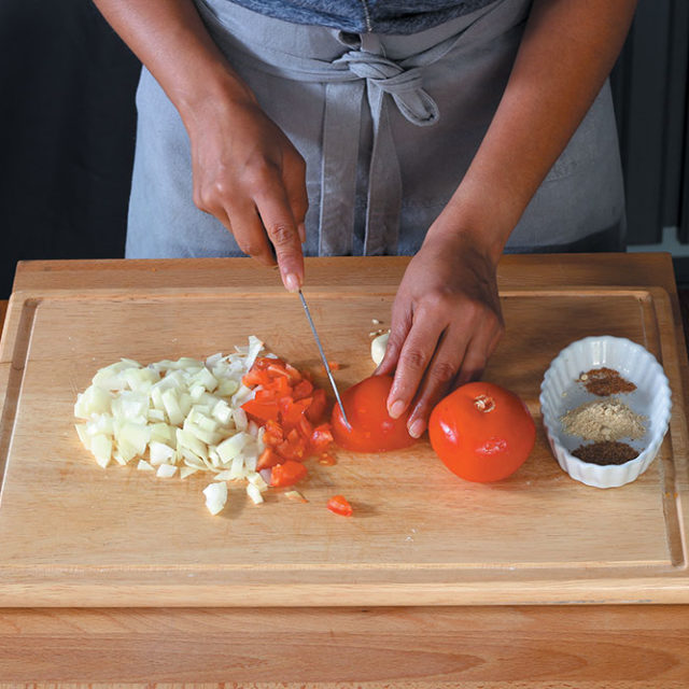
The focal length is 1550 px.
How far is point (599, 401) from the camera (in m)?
1.107
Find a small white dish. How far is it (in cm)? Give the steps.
Pixel: (577, 394)
Opposite edges: (605, 335), (605, 487)
Apparent size = 487 - 335 = 152 px
Real size ≈ 10.9 cm
Depth = focal length × real size / apparent size = 1550 × 10.9 / 152 = 111.2 cm
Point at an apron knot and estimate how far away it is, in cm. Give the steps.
Pixel: (395, 85)
Opposite edges: (350, 51), (438, 116)
Apparent size = √((438 - 350)² + (116 - 51)²) = 109 px
Real size ≈ 8.3 cm
Depth = focal length × real size / apparent size = 1550 × 8.3 / 109 = 118.0 cm
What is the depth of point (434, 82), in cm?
119.6
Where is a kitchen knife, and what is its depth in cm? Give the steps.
Pixel: (324, 360)
Opposite edges: (299, 290), (349, 427)
Apparent size = √((349 - 299)² + (427 - 290)²) = 146 px
Real size ≈ 10.6 cm
Depth = focal length × real size / apparent size = 1550 × 10.6 / 146 = 112.5 cm
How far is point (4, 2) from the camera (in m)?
1.602
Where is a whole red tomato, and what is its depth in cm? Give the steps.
Pixel: (481, 432)
Opposite edges: (430, 419), (533, 444)
Apparent size = √((533 - 430)² + (444 - 419)²) = 106 px
Real size ≈ 7.3 cm
Depth = focal length × real size / apparent size = 1550 × 7.3 / 106 = 106.7 cm
